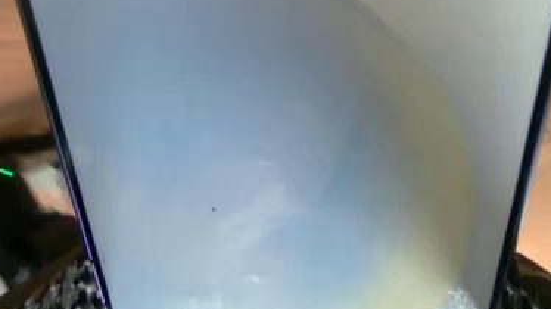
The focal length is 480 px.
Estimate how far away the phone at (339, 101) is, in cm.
7.2
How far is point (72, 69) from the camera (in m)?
0.072
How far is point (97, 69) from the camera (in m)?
0.071
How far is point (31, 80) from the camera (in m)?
0.434
